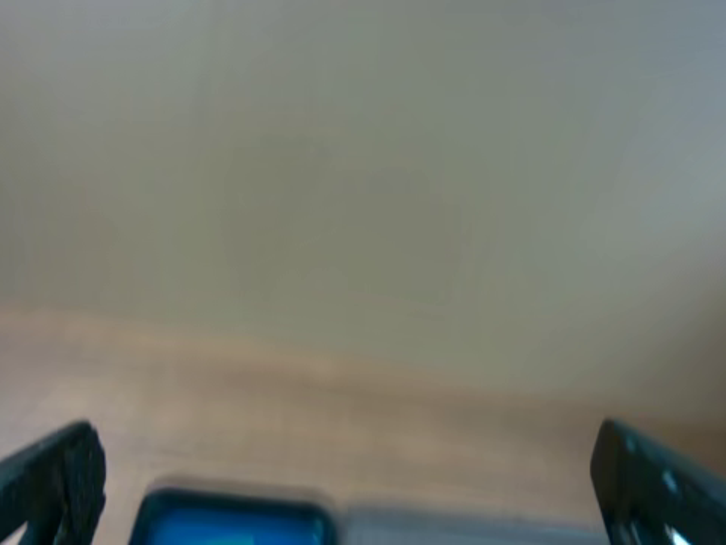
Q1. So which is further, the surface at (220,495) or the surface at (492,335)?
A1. Of the surface at (220,495) and the surface at (492,335), the one sitting further away is the surface at (492,335).

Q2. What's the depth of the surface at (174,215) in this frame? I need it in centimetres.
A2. The camera is separated from the surface at (174,215) by 65.1 cm.

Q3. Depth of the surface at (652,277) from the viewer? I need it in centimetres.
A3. In this image, the depth of the surface at (652,277) is roughly 76.3 cm.

